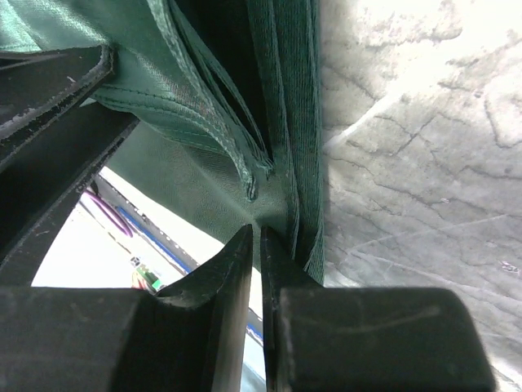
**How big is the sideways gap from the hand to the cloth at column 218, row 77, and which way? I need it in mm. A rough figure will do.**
9mm to the left

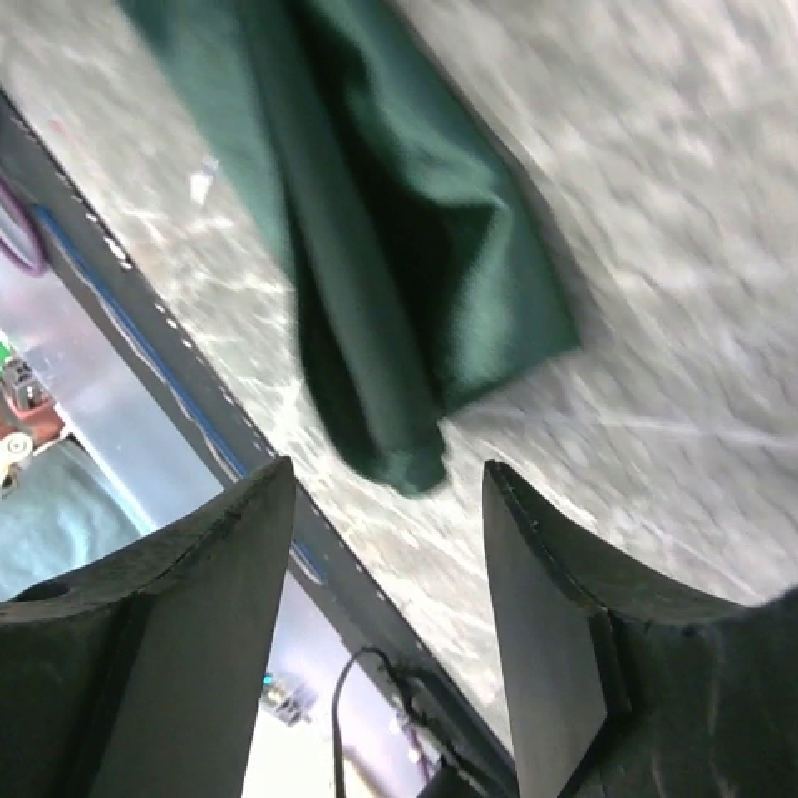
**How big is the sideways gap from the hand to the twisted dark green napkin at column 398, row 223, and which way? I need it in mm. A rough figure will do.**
2mm to the right

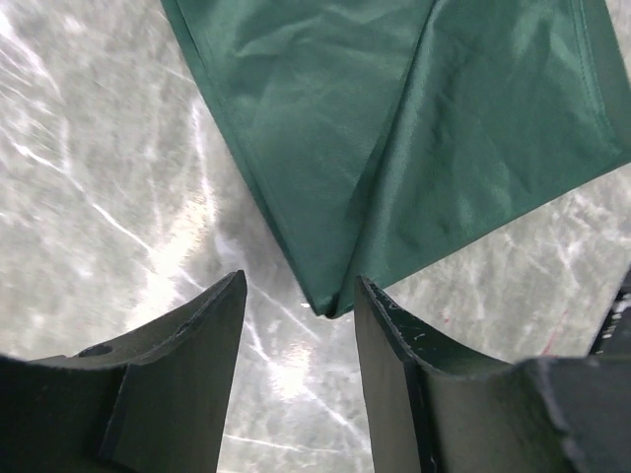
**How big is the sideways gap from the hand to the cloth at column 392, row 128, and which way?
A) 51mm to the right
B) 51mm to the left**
A

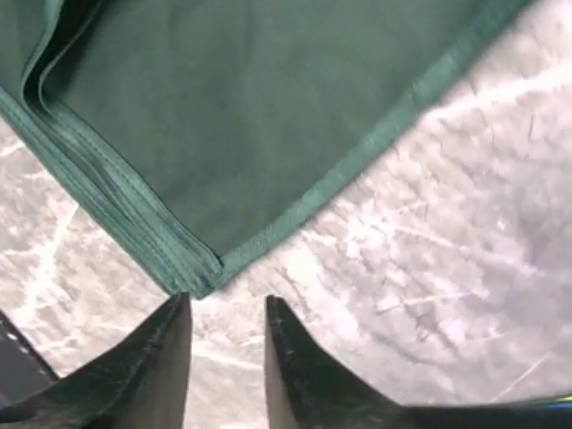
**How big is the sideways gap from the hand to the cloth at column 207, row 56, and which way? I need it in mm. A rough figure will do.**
12mm to the left

